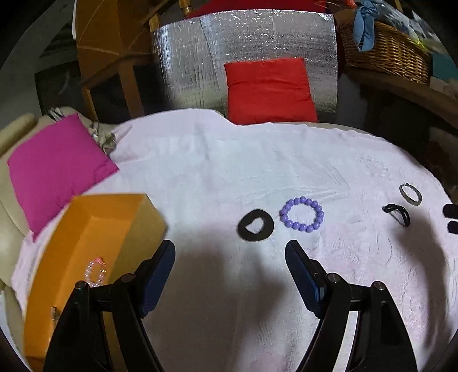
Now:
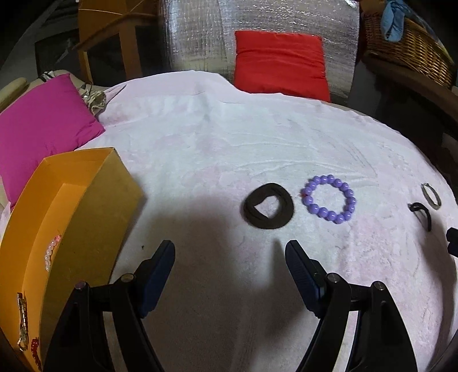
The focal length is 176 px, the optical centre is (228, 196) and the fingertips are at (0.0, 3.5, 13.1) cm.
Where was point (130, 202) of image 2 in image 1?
[159, 232]
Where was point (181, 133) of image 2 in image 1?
[187, 173]
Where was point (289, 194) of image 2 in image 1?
[270, 215]
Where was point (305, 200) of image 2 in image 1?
[282, 218]
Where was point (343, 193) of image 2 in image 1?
[314, 209]
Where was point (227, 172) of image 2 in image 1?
[226, 204]
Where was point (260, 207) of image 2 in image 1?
[250, 227]
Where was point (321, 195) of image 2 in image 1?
[295, 213]
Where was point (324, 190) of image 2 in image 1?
[298, 209]
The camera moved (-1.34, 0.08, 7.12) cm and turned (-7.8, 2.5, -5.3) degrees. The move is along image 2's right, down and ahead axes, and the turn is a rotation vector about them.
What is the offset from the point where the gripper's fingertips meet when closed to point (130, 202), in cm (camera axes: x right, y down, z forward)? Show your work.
Match in image 1: (159, 232)
Lens distortion: too large to triangulate
Depth ≈ 14.5 cm
Right of the camera ≈ -9.0 cm
Down from the camera ≈ 0.6 cm
Offset = (right, down, depth) - fingertips = (-9.0, 0.6, 14.5) - (0.0, 3.5, 13.1) = (-9.0, -2.9, 1.4) cm
Between the fingers? no
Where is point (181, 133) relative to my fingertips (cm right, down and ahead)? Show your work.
Match in image 1: (187, 173)
Lens distortion: too large to triangulate
Depth ≈ 27.8 cm
Right of the camera ≈ -8.1 cm
Down from the camera ≈ -10.6 cm
Offset = (right, down, depth) - fingertips = (-8.1, -10.6, 27.8) - (0.0, 3.5, 13.1) = (-8.1, -14.1, 14.7) cm
Between the fingers? no
